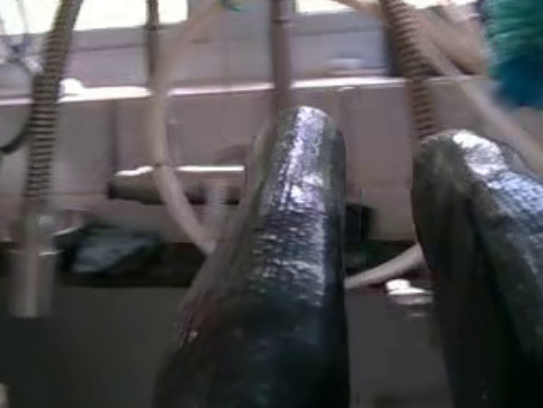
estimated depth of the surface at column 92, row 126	0.563m
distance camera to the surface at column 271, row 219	0.069m
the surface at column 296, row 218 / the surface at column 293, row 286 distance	0.010m
